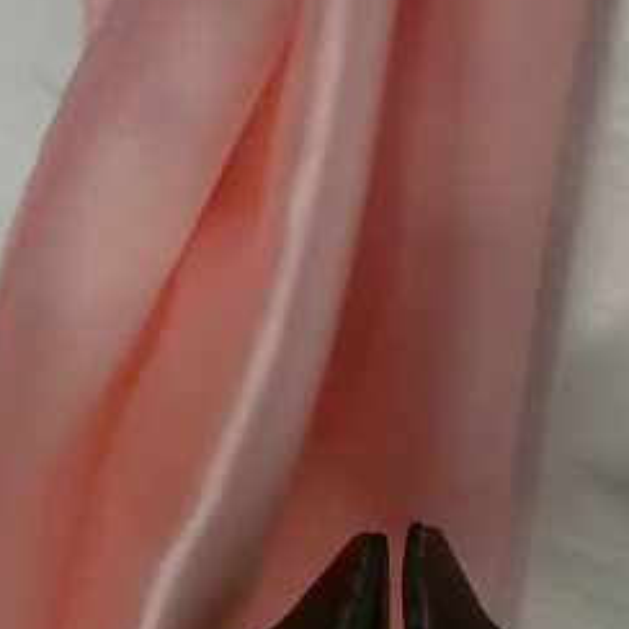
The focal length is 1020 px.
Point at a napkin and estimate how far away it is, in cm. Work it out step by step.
Location: (248, 181)
Opposite edges: (11, 228), (536, 335)
Span in pixels = sqrt((536 - 11)**2 + (335 - 228)**2) = 536 px
Physical span ~ 8.0 cm
Distance = focal length * physical span / span in pixels = 1020 * 8.0 / 536 = 15.2 cm
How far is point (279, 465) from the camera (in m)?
0.142
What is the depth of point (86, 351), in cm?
14.9
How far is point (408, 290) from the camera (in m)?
0.142
